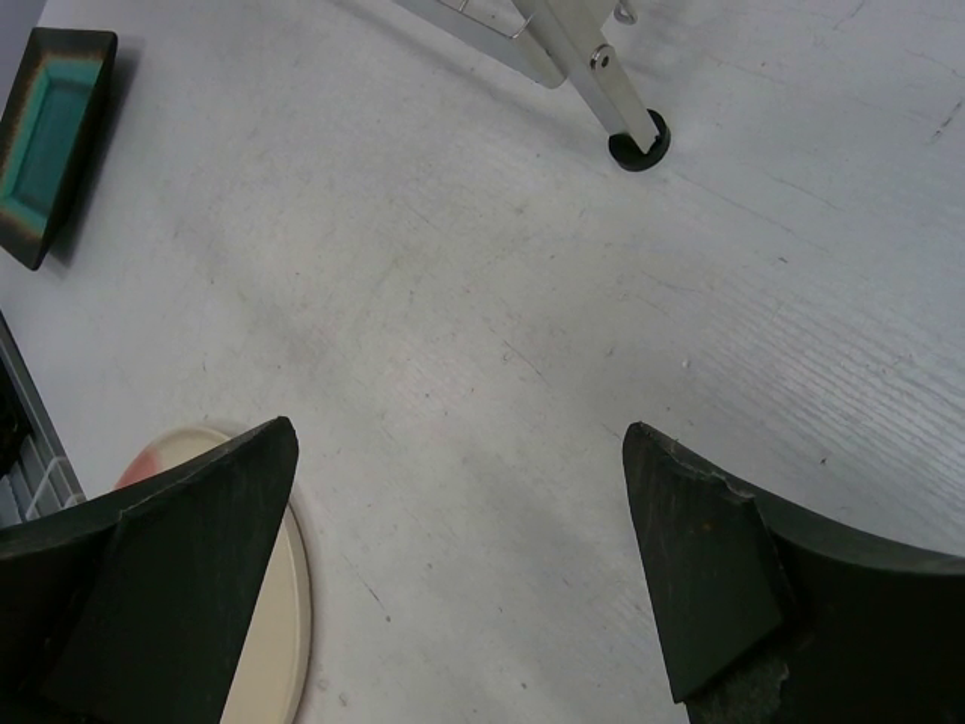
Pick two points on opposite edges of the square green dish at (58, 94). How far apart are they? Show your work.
Real span ≈ 20.8 cm
Edge pixels: (7, 249), (82, 31)
Span in pixels = √((82 - 7)² + (249 - 31)²) = 231 px
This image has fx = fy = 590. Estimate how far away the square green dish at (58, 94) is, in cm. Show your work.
Distance = focal length × real span / span in pixels = 590 × 20.8 / 231 = 53.1 cm
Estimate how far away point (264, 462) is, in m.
0.130
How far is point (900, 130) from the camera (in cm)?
19.0
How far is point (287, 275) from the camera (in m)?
0.348
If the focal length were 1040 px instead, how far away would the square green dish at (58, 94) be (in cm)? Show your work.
Distance = focal length × real span / span in pixels = 1040 × 20.8 / 231 = 93.6 cm
